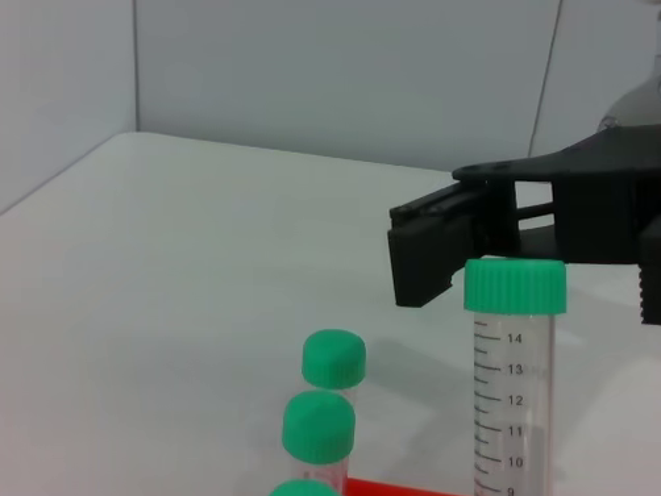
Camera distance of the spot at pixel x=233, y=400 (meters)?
about 0.417 meters
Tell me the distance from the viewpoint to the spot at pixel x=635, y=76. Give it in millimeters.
about 717 millimeters
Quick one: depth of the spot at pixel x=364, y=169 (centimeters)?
about 74.1 centimeters
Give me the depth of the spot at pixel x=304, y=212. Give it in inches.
about 25.3 inches
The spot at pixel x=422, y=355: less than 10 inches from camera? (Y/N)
N
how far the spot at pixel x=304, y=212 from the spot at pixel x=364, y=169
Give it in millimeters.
about 120 millimeters
